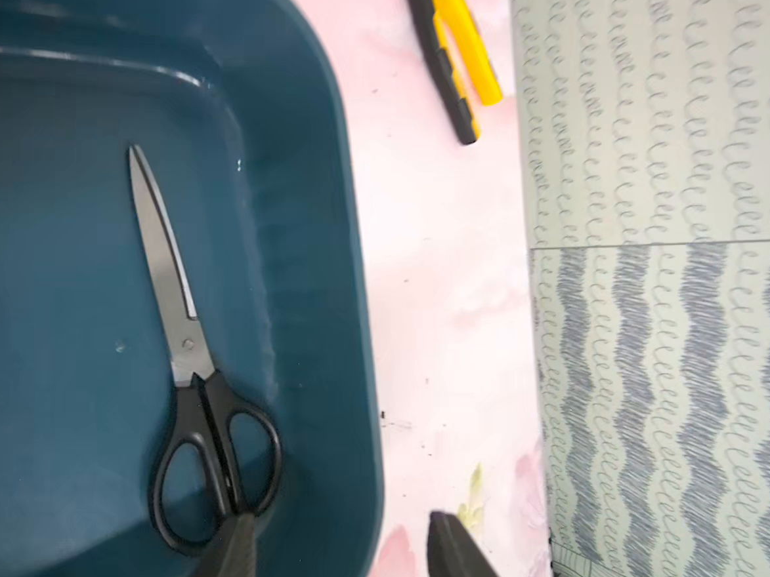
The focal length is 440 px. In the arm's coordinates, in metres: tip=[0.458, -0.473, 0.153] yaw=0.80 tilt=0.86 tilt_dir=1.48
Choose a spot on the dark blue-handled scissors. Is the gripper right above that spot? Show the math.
Dark blue-handled scissors: pixel (207, 402)
Where the gripper would land: (148, 428)
Gap right in the picture ≈ 0.023 m
Gap up in the picture ≈ 0.008 m
Picture right, in the arm's axes = (cos(yaw), sin(yaw)) = (cos(0.80), sin(0.80)) = (0.697, 0.717)
Picture up, in the arm's axes = (-sin(yaw), cos(yaw)) = (-0.717, 0.697)
Move = gap right · picture right + gap up · picture up = 0.023 · (0.697, 0.717) + 0.008 · (-0.717, 0.697) = (0.010, 0.022) m
Goal = tip + move = (0.458, -0.473) + (0.010, 0.022) = (0.468, -0.451) m
Distance to move = √(0.010² + 0.022²) = 0.024 m
Lined up (within 0.02 m)? 0.024 ≥ 0.02, so no
